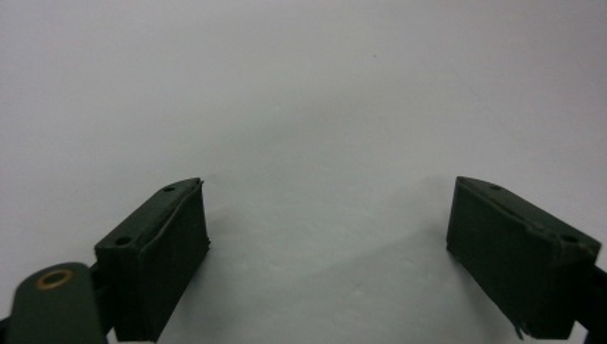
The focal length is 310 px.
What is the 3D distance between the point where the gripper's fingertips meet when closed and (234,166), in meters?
0.037

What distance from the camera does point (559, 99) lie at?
0.134 m

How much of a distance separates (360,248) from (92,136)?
0.364 feet

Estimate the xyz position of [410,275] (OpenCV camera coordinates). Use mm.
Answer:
(33, 32, 96)

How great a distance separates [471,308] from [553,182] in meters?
0.060

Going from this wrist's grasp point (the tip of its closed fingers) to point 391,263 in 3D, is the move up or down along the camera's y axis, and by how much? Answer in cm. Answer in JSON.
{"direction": "down", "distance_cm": 2.1}

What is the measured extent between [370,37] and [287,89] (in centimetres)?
5.3

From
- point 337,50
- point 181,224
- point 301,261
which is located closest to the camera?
point 181,224

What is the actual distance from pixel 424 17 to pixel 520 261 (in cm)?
14.1

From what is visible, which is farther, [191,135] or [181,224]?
[191,135]

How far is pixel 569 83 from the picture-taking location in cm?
13.9

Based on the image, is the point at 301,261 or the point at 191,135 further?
the point at 191,135

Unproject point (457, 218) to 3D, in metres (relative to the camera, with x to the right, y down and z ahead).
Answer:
(0.041, 0.012, 0.083)

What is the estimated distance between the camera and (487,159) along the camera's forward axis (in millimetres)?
118

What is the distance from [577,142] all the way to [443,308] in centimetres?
9.1

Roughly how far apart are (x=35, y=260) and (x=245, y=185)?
7.1cm

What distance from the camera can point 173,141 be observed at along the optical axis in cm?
12.1

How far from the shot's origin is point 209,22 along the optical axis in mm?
157

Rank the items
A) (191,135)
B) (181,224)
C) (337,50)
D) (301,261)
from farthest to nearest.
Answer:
(337,50) → (191,135) → (301,261) → (181,224)

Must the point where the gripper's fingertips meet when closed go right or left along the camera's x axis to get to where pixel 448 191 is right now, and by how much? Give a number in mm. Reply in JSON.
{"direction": "right", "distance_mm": 42}

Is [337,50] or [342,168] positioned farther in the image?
[337,50]

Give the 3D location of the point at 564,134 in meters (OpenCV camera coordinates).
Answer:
(0.106, -0.016, 0.125)

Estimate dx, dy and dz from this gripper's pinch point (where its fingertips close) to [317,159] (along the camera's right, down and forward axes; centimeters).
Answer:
(-0.5, -1.2, 0.4)

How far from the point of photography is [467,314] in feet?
0.298

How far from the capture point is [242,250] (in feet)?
0.330

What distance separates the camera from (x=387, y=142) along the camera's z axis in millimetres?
121

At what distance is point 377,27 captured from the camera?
157mm
